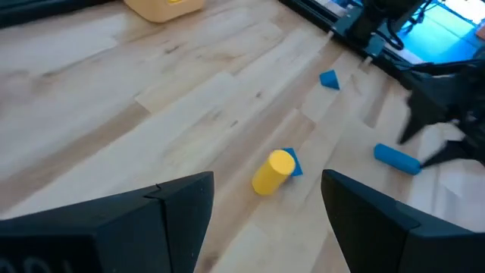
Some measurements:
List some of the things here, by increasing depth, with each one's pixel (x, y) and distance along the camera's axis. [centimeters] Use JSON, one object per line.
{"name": "yellow cylinder", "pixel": [280, 164], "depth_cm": 26.1}
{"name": "blue triangular block", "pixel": [298, 171], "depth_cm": 31.6}
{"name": "blue triangular block", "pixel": [328, 79], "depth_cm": 46.9}

